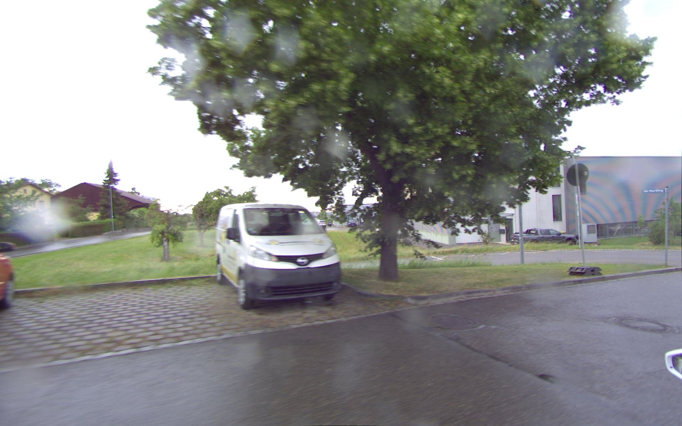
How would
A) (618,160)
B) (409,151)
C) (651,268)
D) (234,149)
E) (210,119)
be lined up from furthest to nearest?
(618,160) > (651,268) > (234,149) > (210,119) > (409,151)

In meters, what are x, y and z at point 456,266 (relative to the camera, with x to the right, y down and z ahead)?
(3.49, 1.51, 10.78)

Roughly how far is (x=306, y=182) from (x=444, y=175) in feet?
7.64

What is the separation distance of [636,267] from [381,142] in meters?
9.59

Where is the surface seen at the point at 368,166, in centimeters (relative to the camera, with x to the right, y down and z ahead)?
(56, -107, 791)

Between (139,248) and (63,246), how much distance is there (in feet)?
29.8

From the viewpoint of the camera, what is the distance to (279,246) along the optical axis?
564 centimetres

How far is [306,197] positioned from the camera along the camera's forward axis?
5.90 metres

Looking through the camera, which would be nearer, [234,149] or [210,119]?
[210,119]

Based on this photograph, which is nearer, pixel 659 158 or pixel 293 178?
pixel 293 178

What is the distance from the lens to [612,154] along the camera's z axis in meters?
37.1

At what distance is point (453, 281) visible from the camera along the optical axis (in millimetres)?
7682

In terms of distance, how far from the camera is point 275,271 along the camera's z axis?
17.9ft

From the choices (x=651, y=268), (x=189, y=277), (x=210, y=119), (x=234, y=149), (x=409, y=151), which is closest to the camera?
(x=409, y=151)

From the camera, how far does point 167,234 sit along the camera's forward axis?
98.9 ft

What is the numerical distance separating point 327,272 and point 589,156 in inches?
1573

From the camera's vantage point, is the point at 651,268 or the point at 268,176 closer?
the point at 268,176

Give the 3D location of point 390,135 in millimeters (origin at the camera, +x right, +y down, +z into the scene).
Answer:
(705, -1161, 5257)

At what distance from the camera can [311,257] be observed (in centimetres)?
580

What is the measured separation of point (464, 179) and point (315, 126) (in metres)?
3.01

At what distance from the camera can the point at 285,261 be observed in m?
5.58

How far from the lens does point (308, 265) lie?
568 centimetres

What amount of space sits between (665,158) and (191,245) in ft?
177
